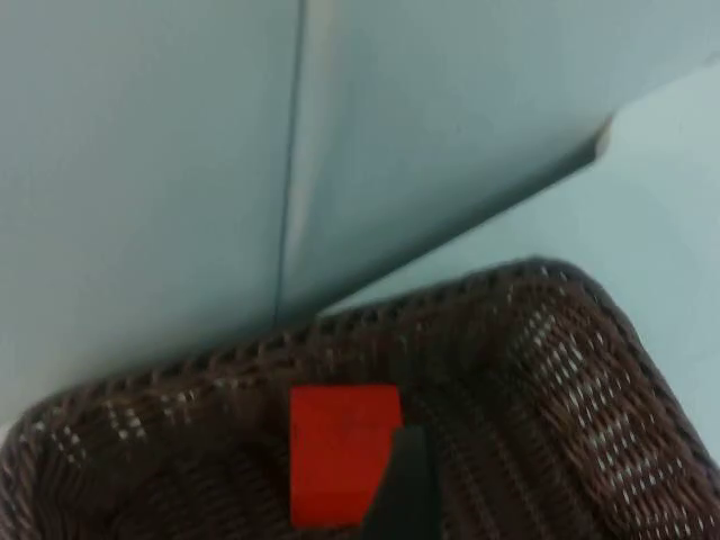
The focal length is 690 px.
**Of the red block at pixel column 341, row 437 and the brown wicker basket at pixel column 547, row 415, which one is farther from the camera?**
brown wicker basket

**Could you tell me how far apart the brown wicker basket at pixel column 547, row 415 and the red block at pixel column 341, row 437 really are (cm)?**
13.0

